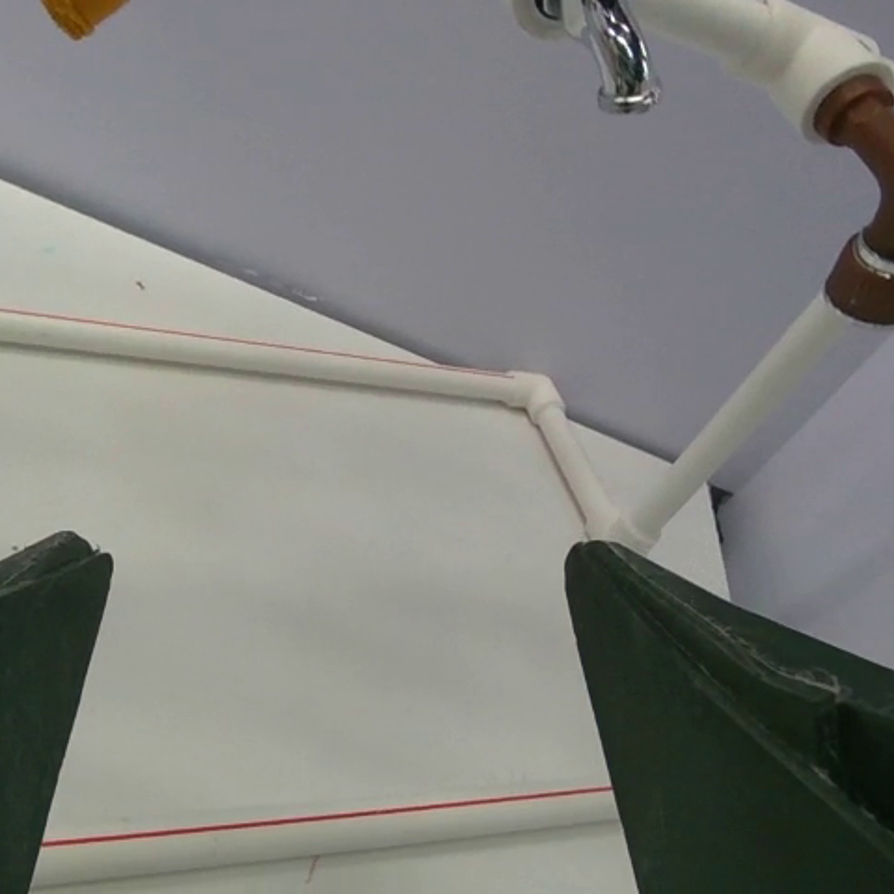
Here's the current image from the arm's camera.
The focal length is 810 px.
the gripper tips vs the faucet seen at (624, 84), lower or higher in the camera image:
lower
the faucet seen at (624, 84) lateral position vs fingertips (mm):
right by 94
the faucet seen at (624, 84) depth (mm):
266
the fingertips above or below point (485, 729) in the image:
above
